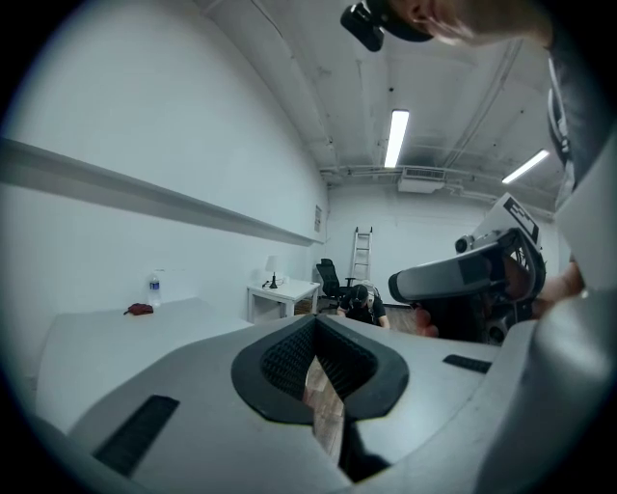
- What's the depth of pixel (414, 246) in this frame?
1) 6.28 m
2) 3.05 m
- 2) 3.05 m
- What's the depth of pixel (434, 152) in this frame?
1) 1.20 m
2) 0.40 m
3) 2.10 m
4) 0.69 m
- 3) 2.10 m
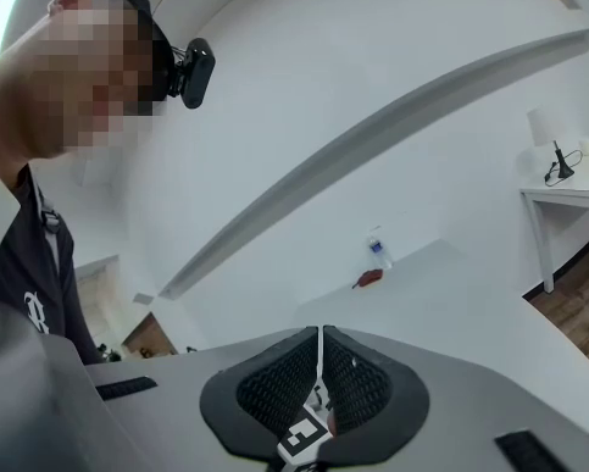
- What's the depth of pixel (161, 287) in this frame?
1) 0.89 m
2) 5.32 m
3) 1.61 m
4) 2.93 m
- 3) 1.61 m
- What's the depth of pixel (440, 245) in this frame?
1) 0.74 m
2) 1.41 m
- 1) 0.74 m
